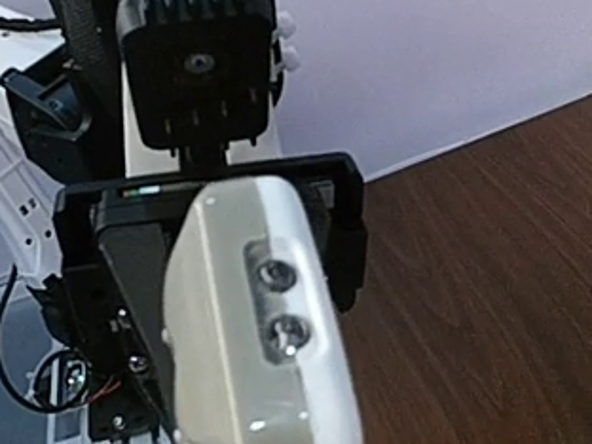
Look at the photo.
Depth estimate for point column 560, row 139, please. Point column 560, row 139 sits 29.3 in from the camera.
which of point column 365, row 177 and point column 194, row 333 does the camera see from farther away Between point column 365, row 177 and point column 194, row 333, the one lying at greater depth is point column 365, row 177.
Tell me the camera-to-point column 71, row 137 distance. Point column 71, row 137 appears at a camera distance of 11.0 in.
